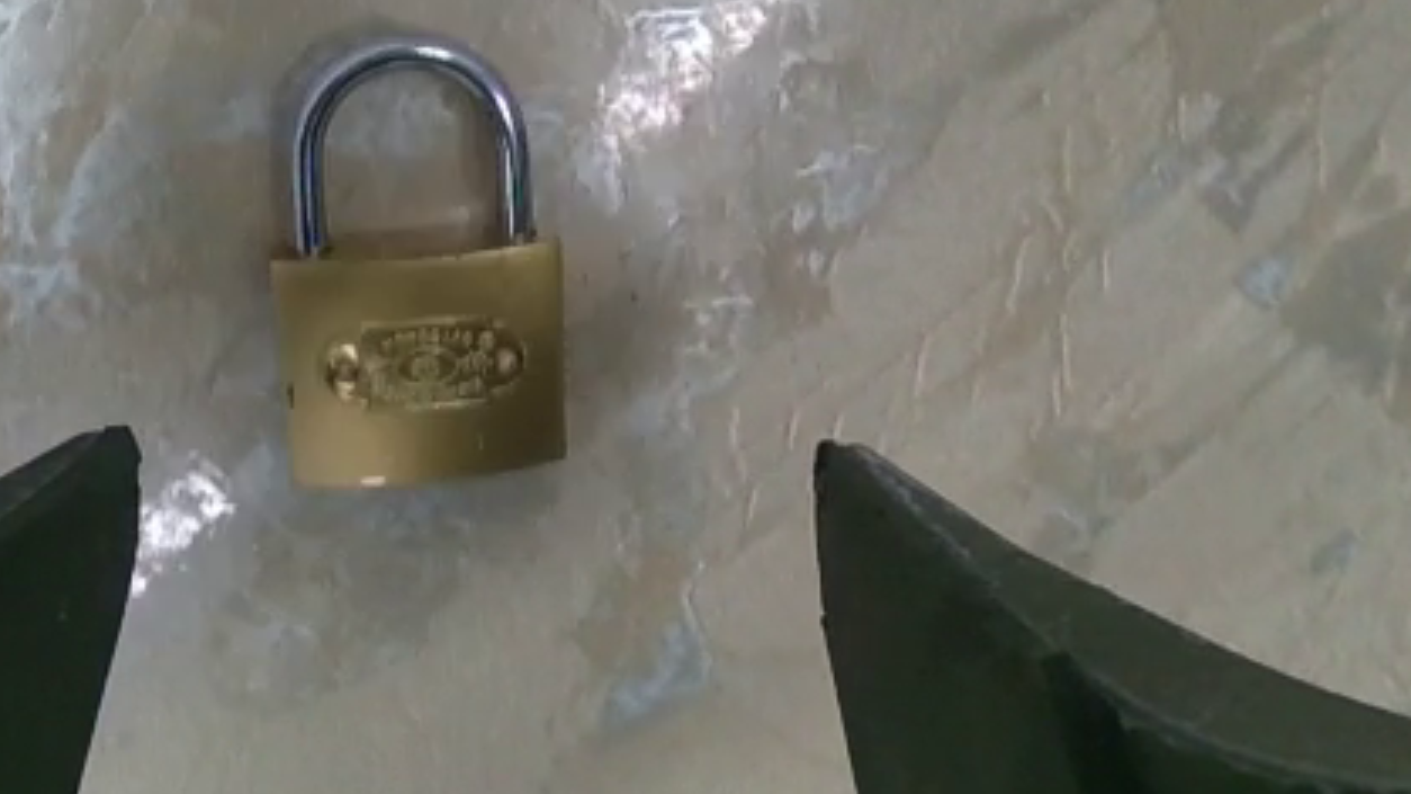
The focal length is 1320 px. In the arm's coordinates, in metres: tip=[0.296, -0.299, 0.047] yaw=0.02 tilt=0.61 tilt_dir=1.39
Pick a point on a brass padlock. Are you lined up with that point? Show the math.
Brass padlock: pixel (423, 359)
Spot straight below the gripper: (455, 393)
Error right in the picture ~ -0.004 m
Error up in the picture ~ 0.005 m
Picture right, in the arm's axes = (cos(yaw), sin(yaw)) = (cos(0.02), sin(0.02)) = (1.000, 0.020)
Picture up, in the arm's axes = (-sin(yaw), cos(yaw)) = (-0.020, 1.000)
Move = error right * picture right + error up * picture up = -0.004 * (1.000, 0.020) + 0.005 * (-0.020, 1.000) = (-0.004, 0.005) m
New position = tip + move = (0.296, -0.299) + (-0.004, 0.005) = (0.292, -0.294) m
Length of the move = sqrt((-0.004)**2 + 0.005**2) = 0.006 m
Lined up (within 0.02 m)? 0.006 < 0.02, so yes
